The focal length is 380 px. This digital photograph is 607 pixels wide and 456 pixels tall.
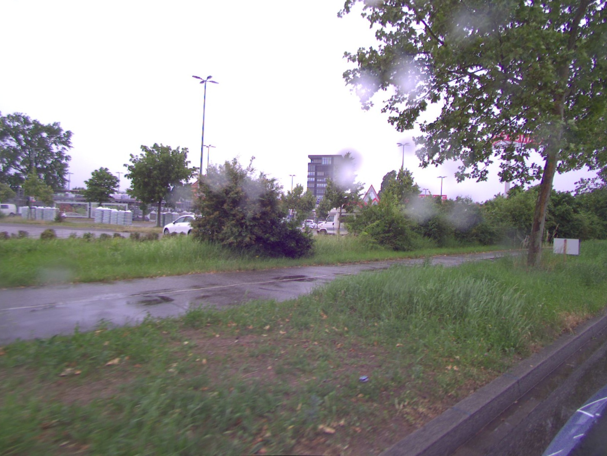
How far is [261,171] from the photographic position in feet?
47.1

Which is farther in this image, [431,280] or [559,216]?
[559,216]

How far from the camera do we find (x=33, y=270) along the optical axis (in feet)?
25.5

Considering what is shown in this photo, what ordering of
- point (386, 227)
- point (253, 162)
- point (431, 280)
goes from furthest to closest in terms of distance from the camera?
point (386, 227) → point (253, 162) → point (431, 280)

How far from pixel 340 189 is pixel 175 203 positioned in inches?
568

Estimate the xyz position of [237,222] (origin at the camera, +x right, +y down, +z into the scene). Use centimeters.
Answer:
(-225, -17, 1266)

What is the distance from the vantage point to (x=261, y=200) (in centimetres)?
1325

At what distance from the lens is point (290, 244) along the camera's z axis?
13447mm

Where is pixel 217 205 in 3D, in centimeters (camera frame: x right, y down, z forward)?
(-304, -78, 1315)

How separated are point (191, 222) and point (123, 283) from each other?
15.5 ft

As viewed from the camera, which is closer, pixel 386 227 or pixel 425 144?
pixel 425 144

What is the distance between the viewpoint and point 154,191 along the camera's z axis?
32.2 meters

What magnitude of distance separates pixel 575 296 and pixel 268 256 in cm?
869

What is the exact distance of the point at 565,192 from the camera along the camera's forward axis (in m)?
34.4

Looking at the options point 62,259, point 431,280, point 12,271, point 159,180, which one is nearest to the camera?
point 431,280

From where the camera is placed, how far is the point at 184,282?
27.6 ft

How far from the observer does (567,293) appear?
6645mm

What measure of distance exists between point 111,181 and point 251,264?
5083 centimetres

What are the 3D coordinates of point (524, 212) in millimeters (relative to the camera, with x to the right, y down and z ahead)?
(15200, -1009, 26672)

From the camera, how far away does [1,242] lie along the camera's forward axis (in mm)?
11038

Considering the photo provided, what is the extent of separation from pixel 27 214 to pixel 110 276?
1444 inches

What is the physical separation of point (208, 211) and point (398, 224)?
9.53 meters

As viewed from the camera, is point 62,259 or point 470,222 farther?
point 470,222
